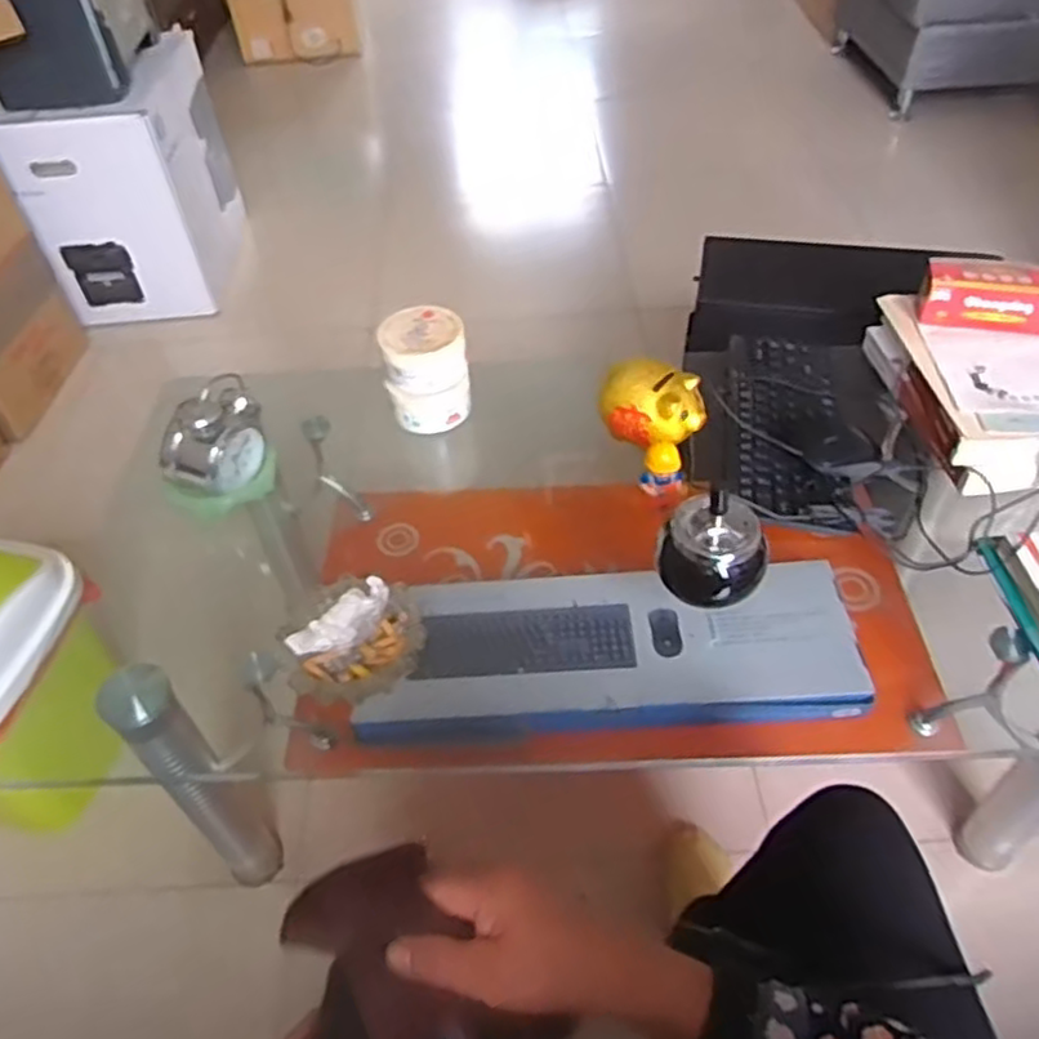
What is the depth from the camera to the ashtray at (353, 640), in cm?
76.5
